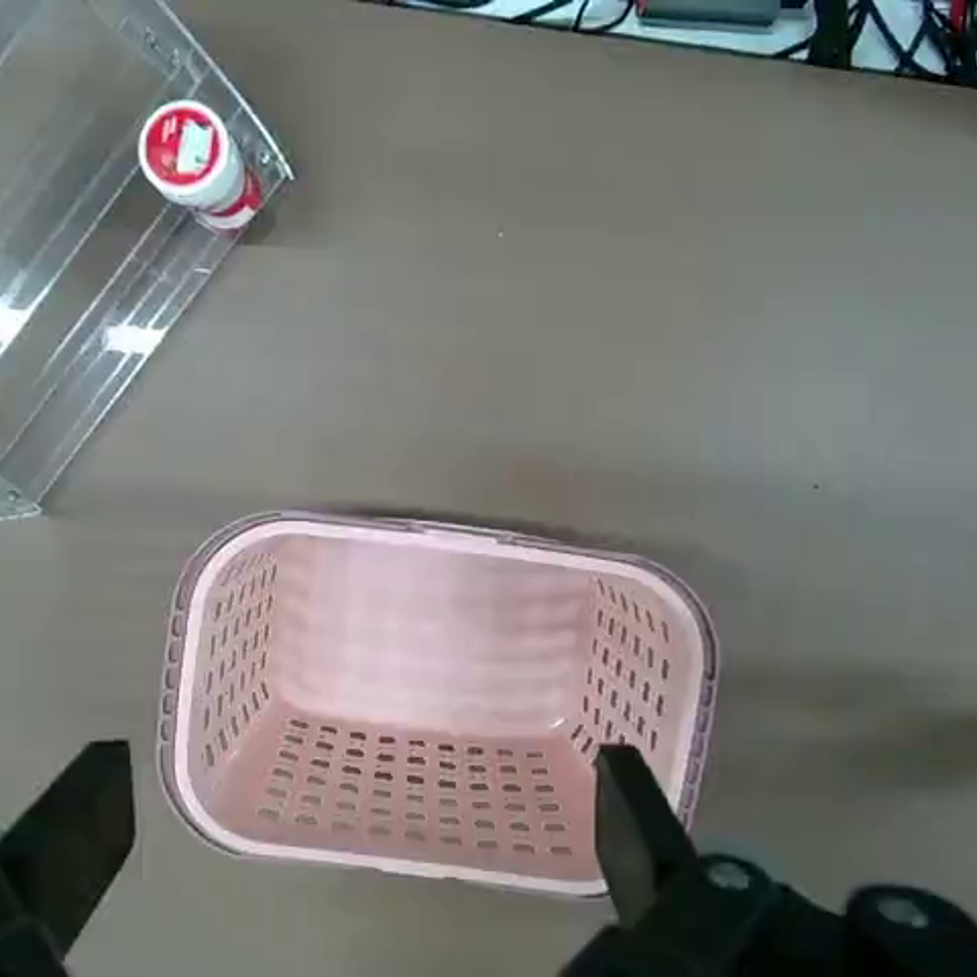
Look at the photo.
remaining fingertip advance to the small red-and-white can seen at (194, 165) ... 33 centimetres
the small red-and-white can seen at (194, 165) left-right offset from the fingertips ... left 12 centimetres
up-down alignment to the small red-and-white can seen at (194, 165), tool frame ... up 20 centimetres
